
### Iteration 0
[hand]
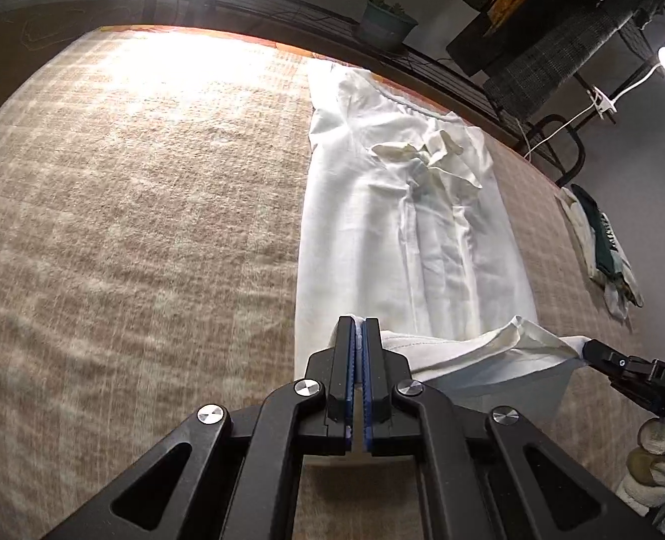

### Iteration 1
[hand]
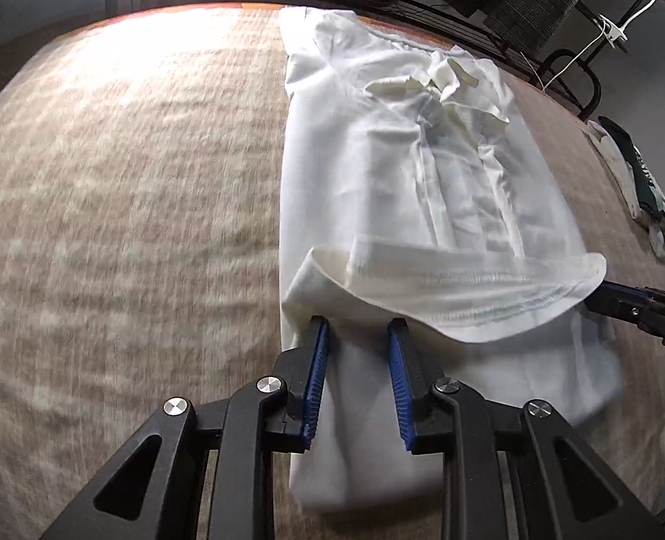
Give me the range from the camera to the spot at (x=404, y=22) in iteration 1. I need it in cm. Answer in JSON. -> {"estimate_cm": 54.5}
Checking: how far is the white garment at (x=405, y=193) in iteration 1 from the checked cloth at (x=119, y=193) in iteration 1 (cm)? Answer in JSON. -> {"estimate_cm": 15.8}
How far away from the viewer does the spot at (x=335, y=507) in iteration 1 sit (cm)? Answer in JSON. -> {"estimate_cm": 10.0}
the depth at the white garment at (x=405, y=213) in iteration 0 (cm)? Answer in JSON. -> {"estimate_cm": 24.1}
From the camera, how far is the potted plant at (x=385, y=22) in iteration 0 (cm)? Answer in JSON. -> {"estimate_cm": 56.7}
